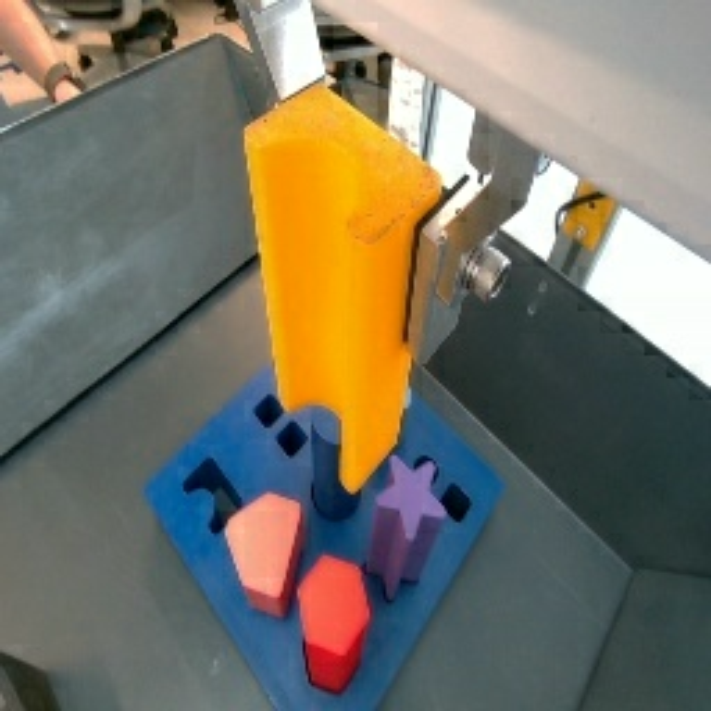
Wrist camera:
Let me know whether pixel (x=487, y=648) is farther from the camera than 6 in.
yep
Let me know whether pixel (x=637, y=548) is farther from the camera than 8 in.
yep
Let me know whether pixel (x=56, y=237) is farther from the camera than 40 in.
nope
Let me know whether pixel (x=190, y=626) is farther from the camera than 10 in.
yep
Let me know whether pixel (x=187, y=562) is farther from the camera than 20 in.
nope
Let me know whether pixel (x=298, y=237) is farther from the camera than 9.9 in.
nope
